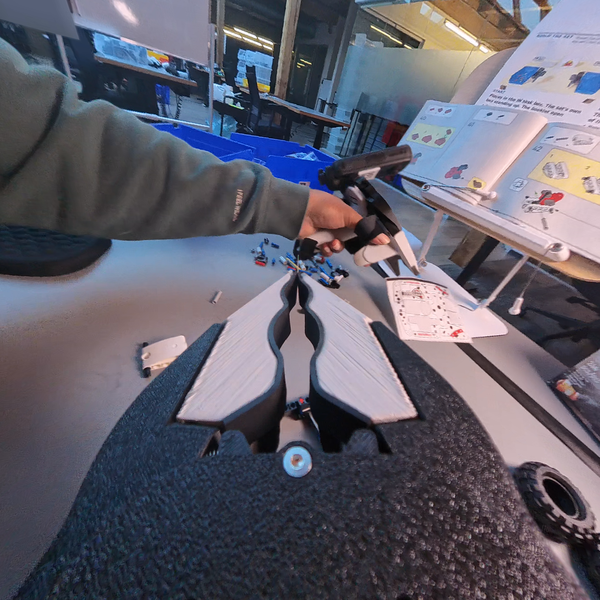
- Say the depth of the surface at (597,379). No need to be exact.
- about 0.31 m
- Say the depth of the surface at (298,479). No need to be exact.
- about 0.05 m
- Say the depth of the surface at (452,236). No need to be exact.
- about 3.15 m
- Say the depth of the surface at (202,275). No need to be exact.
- about 0.37 m
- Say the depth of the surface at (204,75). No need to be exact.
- about 2.38 m
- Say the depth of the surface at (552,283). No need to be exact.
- about 2.76 m
